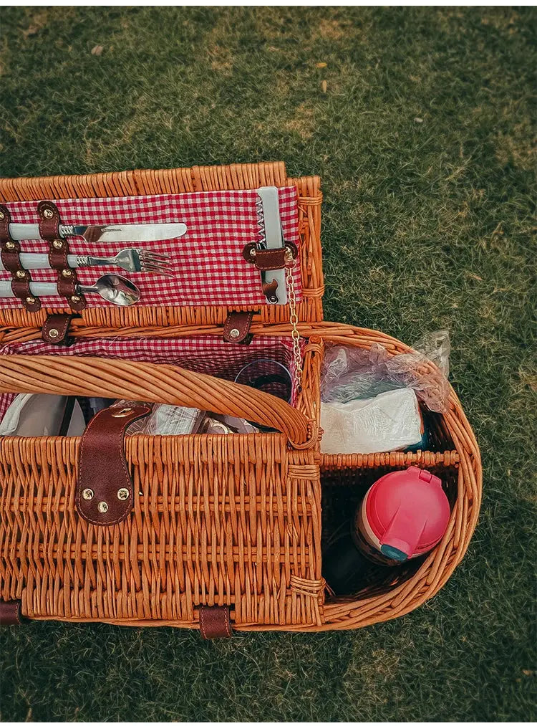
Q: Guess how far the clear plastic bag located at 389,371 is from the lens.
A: Estimated at 37.2 inches.
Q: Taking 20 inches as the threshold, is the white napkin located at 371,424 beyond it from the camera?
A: yes
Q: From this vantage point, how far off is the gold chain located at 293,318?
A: About 33.3 inches.
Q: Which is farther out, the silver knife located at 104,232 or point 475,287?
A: That's point 475,287.
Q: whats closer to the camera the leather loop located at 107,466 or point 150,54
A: That's the leather loop located at 107,466.
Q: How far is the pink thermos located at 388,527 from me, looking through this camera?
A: 31.7 inches.
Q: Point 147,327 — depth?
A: It's 37.5 inches away.
